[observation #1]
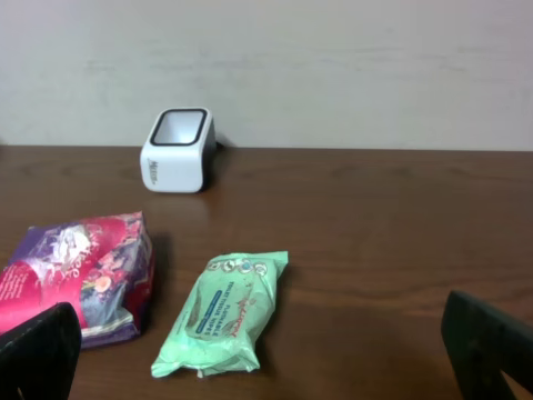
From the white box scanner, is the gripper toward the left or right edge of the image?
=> Right.
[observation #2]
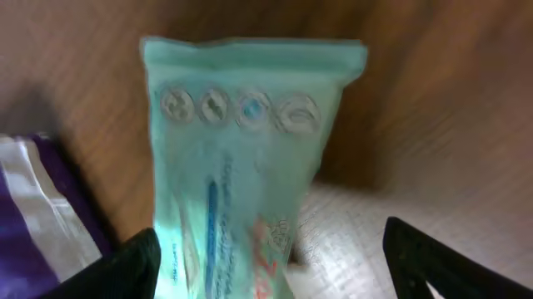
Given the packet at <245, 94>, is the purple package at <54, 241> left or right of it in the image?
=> Left.
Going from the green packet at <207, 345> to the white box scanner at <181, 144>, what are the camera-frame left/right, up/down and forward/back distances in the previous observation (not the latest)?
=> Left by 64 millimeters, up by 177 millimeters, forward by 229 millimeters.
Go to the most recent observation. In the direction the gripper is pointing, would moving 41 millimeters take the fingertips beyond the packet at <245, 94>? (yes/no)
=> Yes.
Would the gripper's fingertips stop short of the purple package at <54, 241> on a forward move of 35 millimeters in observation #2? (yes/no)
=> No.
